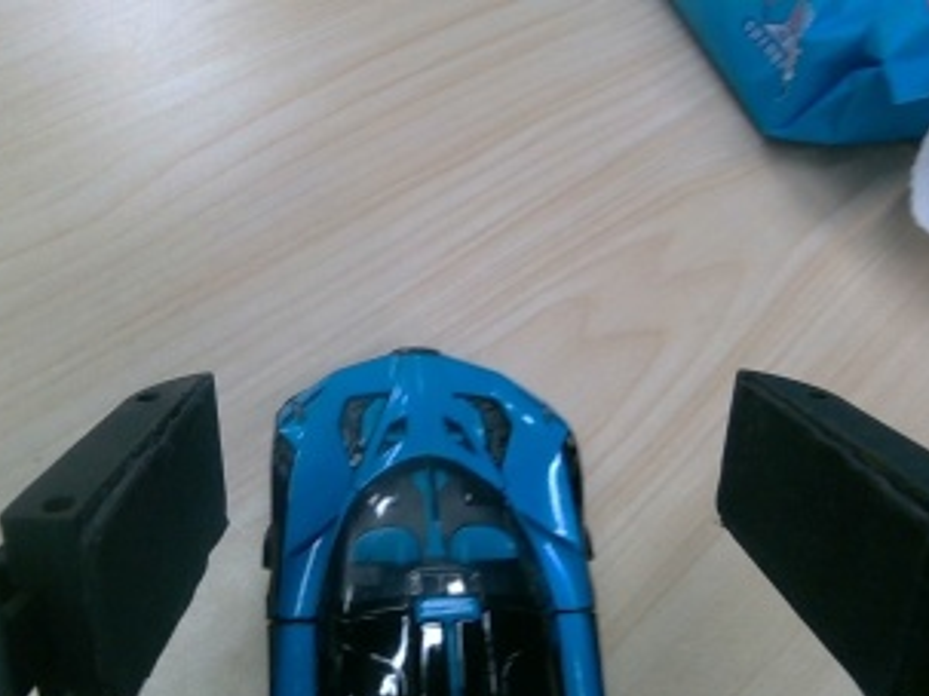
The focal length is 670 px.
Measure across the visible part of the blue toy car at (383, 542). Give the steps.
Real size ≈ 6.3 cm
Edges: (265, 542), (587, 542)
Size in pixels = 587 − 265 = 322 px
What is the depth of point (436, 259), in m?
0.19
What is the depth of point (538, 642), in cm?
10.5
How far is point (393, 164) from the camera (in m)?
0.21
